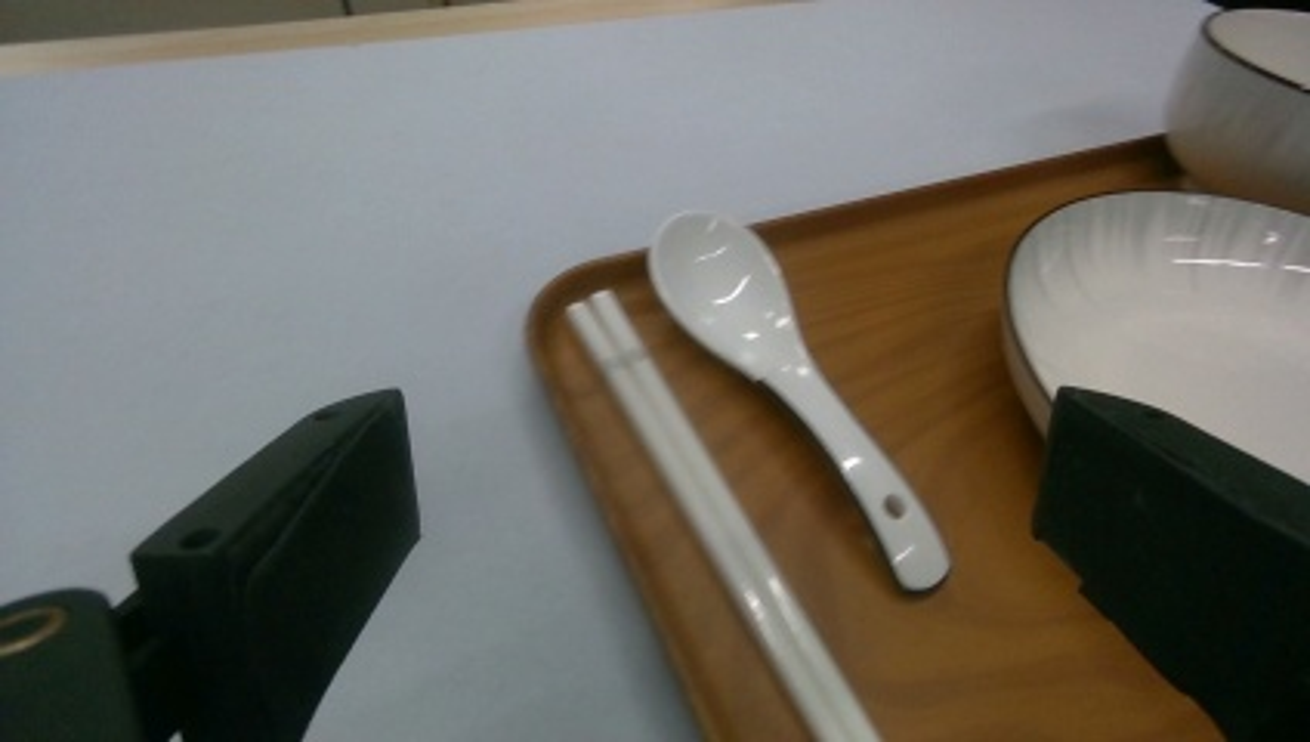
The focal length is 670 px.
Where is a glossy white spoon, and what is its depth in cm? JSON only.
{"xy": [789, 372], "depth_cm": 19.8}
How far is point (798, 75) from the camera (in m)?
0.368
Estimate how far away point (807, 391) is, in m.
0.194
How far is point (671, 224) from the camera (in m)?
0.225
